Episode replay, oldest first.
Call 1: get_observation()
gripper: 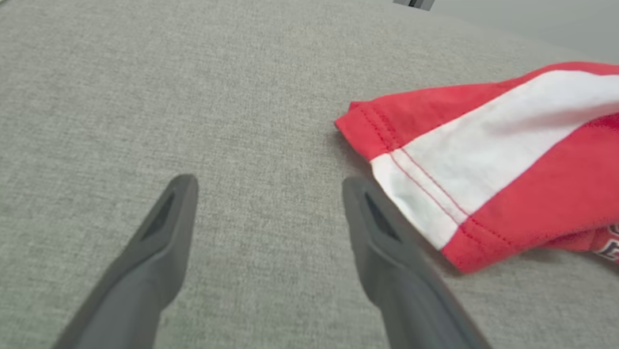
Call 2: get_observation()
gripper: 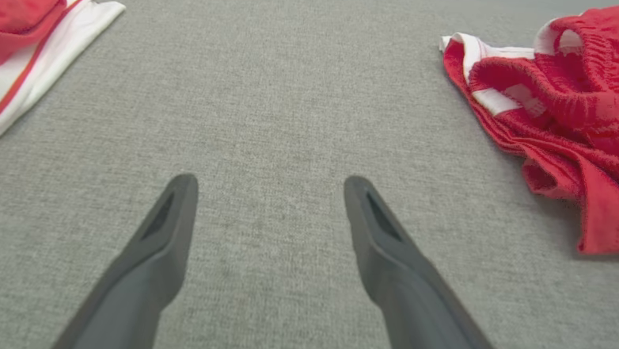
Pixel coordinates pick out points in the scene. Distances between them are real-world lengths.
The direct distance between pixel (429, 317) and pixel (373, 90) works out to 178 mm.
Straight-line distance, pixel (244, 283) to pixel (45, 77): 159 mm.
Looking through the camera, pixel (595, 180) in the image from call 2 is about 161 mm away.
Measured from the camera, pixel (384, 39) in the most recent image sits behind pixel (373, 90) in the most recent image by 51 mm.
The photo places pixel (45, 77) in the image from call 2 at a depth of 198 mm.
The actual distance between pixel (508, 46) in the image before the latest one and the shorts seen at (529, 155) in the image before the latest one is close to 206 mm.
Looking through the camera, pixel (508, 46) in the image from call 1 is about 323 mm away.
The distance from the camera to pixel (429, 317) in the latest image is 68 mm.
